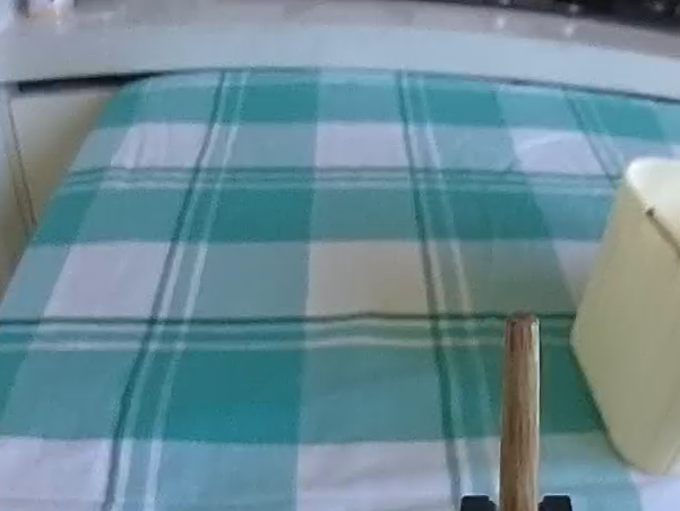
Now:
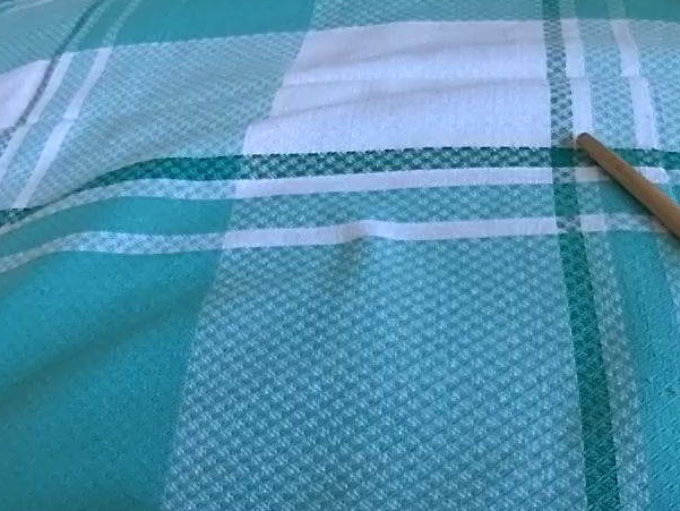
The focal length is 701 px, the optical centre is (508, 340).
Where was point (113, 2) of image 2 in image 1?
[144, 386]
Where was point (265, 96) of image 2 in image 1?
[289, 509]
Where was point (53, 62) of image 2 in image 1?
[116, 445]
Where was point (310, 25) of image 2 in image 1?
[299, 440]
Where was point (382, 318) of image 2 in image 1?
out of view
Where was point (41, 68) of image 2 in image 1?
[106, 447]
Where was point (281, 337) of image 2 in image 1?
out of view
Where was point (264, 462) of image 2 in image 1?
out of view
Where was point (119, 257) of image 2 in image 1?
out of view
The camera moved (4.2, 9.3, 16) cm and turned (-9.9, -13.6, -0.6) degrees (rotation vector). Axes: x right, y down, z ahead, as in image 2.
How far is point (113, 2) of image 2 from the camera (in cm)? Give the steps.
In image 1: (144, 386)
Lens distortion: too large to triangulate
Depth by eye ≈ 22.8 cm
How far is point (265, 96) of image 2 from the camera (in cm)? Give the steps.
In image 1: (289, 509)
Lens distortion: too large to triangulate
Depth by eye ≈ 18.2 cm
